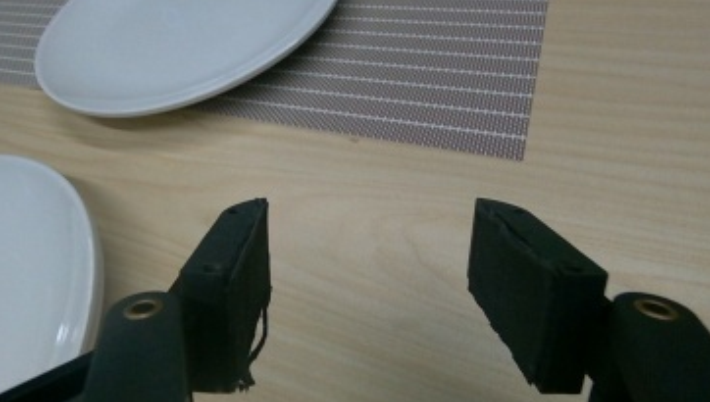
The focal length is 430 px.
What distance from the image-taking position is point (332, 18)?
10.13 inches

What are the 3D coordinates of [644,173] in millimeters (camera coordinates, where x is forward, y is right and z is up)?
(167, 110, 10)

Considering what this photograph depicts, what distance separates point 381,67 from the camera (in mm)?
225

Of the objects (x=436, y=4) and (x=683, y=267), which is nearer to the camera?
(x=683, y=267)

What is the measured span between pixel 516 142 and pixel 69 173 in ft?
0.736

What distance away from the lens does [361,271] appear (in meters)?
0.162

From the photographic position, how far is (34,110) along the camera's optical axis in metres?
0.258

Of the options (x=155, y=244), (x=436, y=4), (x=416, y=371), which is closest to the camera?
(x=416, y=371)

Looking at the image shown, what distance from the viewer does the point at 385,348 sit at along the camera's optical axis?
14.5cm

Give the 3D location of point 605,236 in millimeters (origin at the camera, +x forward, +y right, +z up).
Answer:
(156, 89, -13)

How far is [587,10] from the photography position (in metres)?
0.224

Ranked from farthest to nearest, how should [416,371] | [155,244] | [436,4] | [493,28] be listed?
[436,4]
[493,28]
[155,244]
[416,371]

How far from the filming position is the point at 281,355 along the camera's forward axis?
0.149 metres

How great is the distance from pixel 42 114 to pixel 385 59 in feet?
0.700

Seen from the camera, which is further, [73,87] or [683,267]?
[73,87]

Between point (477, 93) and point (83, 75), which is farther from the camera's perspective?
point (83, 75)

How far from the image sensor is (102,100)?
22.3 centimetres

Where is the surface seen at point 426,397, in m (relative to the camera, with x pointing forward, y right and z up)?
(0.135, 0.022, -0.062)

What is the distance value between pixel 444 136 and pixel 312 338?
0.340ft

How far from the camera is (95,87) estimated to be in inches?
9.62

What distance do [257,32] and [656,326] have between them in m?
0.253

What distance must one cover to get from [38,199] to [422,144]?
0.605 ft

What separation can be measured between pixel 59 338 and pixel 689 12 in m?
0.314
